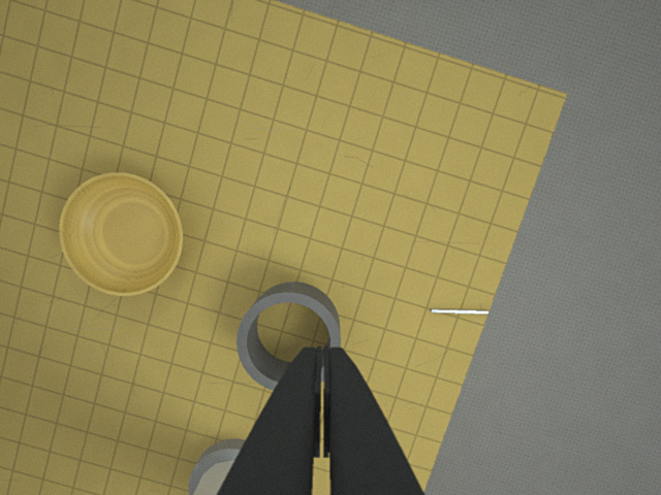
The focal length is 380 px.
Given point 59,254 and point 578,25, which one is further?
point 578,25

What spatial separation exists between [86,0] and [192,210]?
21.8cm

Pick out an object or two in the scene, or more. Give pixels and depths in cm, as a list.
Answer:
- bowl [121, 234]: 38.0 cm

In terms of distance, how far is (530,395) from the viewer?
1083 millimetres

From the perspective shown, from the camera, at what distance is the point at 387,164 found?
37.4cm

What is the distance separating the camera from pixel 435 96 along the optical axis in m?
0.37

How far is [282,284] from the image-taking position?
0.38 metres

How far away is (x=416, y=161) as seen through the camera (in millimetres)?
374

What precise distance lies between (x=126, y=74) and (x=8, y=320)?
27.9cm

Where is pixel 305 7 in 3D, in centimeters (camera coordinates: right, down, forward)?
(-6.5, -61.3, 97.6)

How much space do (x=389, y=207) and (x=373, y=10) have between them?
0.82 metres

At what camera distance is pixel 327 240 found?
383 millimetres

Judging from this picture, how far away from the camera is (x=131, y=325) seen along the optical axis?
394 mm

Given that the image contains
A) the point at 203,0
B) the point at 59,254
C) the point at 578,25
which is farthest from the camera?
the point at 578,25

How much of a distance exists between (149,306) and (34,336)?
0.411 feet

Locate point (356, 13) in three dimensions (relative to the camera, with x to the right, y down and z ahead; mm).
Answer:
(67, -598, 976)

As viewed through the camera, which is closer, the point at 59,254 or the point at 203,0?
the point at 203,0

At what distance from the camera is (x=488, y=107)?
1.207 feet
